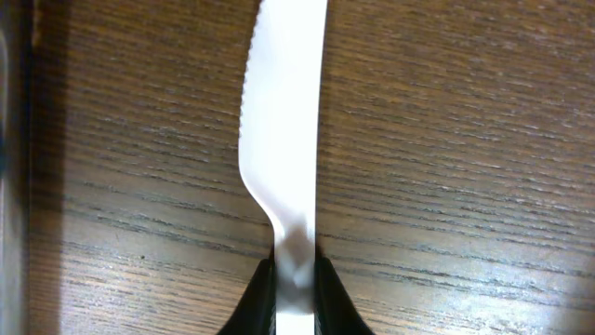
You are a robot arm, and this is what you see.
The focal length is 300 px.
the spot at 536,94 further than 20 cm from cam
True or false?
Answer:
false
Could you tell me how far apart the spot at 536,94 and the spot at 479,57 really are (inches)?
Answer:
It comes to 0.8 in.
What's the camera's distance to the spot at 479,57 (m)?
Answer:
The depth is 0.082 m.
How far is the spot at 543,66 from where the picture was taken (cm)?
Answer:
8.1 cm, roughly.
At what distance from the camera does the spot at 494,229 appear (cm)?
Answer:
9.3 cm from the camera.
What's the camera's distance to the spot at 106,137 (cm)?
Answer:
Close to 9.2 cm.
